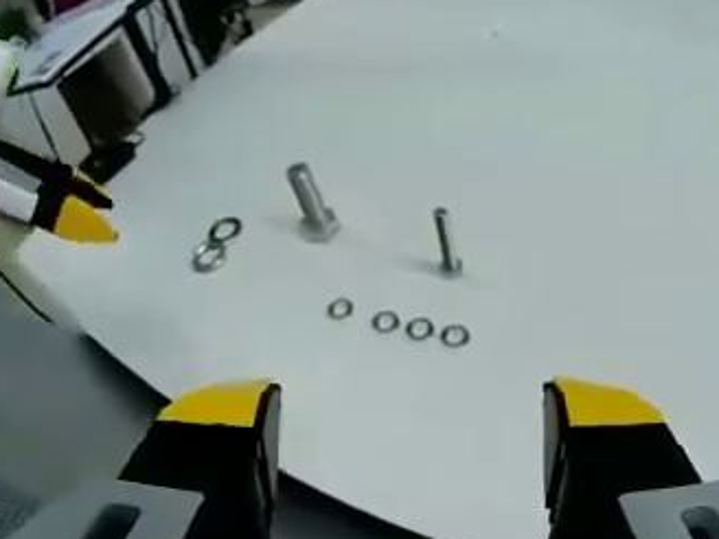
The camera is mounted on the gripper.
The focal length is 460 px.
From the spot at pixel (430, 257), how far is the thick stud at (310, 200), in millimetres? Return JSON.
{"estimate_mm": 105}
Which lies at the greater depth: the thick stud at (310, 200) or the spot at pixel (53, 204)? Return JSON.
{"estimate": "thick stud at (310, 200)"}
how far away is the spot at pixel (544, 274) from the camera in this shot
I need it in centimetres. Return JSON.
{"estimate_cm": 31}
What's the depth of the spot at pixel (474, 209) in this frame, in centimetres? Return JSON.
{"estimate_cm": 37}
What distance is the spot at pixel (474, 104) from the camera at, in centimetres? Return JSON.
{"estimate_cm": 46}
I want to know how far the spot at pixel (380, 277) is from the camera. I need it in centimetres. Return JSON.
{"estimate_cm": 35}
